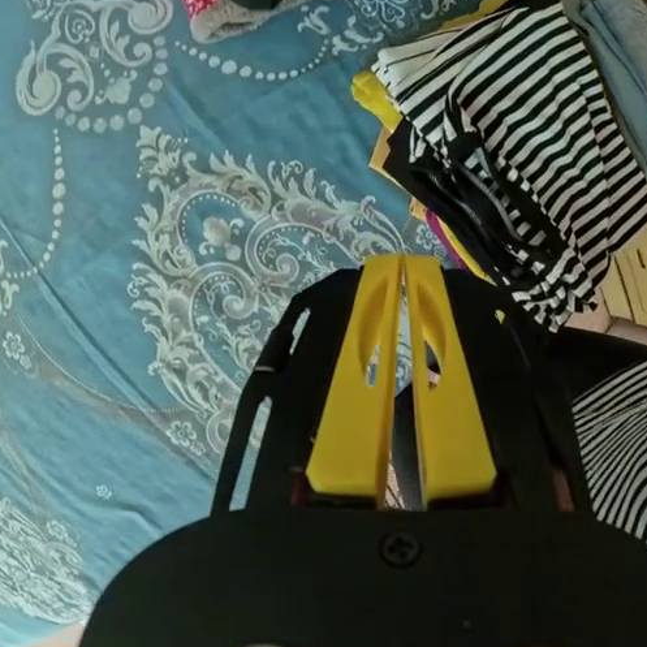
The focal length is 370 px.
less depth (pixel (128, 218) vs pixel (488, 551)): pixel (488, 551)
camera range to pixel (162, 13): 41 centimetres
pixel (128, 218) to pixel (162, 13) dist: 32 centimetres
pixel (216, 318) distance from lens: 56 centimetres
